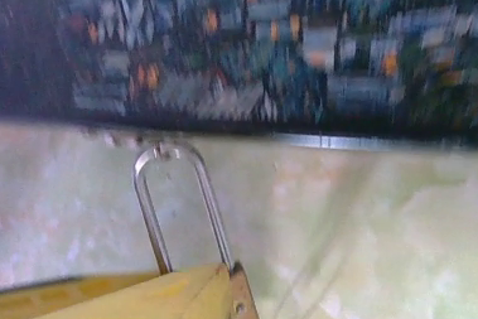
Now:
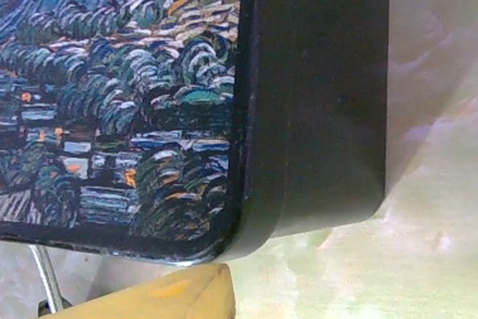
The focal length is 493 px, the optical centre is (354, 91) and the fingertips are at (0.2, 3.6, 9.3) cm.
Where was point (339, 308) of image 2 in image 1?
[419, 270]
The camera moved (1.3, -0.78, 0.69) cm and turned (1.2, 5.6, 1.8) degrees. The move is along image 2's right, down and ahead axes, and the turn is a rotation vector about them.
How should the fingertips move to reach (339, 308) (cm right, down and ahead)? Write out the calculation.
Match in image 1: (419, 270)
Lens distortion: small
Corrected for the turn = (419, 270) rotated by (-1.2, -5.6, -1.8) degrees = (376, 279)
Shift in x = 376 - 339 = 37 px
Pixels from centre = 376 - 354 = 22 px
Depth = (focal length × move right - pixels from centre × move ahead) / shift = (493 × 1.3 - 22 × 0.69) / 37 = (640.9 - 15.18) / 37 = 625.72 / 37 = 16.9 cm
Right of the camera = (x - centre x) × depth / focal length = (339 - 354) × 16.9 / 493 = -0.5 cm
Down from the camera = (y - centre y) × depth / focal length = (308 - 91) × 16.9 / 493 = 7.4 cm
From the fingertips = (right, down, depth) - fingertips = (-0.5, 7.4, 16.9) - (0.2, 3.6, 9.3) = (-0.7, 3.8, 7.6) cm
Between the fingers? no
